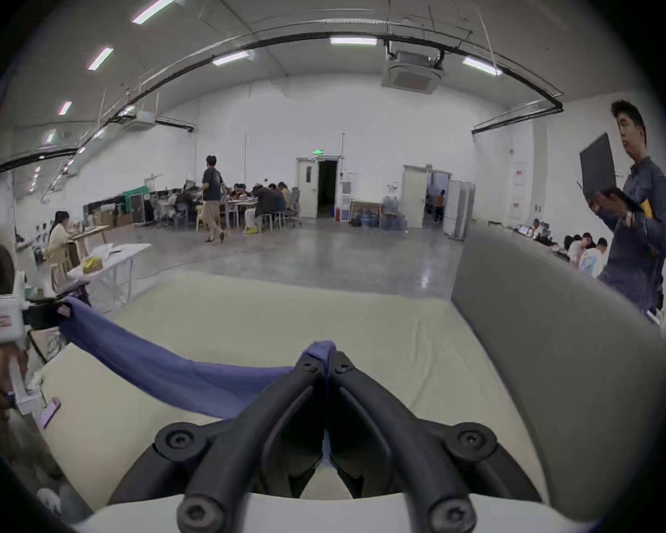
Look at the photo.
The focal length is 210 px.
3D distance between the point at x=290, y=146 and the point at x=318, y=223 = 115 in
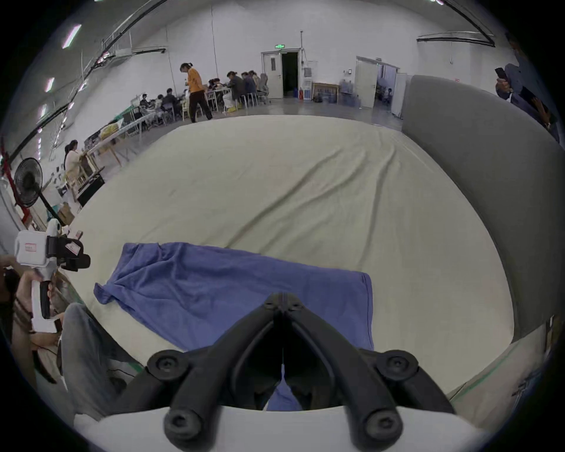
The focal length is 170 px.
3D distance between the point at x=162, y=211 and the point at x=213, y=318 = 15 in
